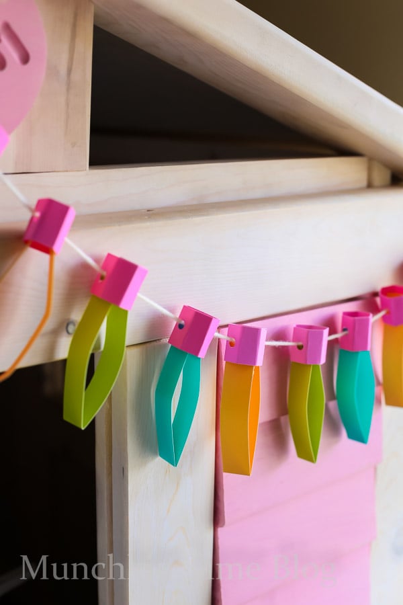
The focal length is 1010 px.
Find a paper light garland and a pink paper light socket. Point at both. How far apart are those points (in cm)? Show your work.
Paper light garland: pixel (86, 333), depth ≈ 56.7 cm
Pink paper light socket: pixel (119, 281), depth ≈ 56.4 cm
Offset across the image ≈ 3.5 cm
Depth offset = 56.7 − 56.4 = 0.3 cm
Total distance = √(offset across the image² + depth offset²) = √(3.5² + 0.3²) = 3.5 cm
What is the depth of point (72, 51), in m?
0.568
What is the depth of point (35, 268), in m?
0.554
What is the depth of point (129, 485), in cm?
62.4
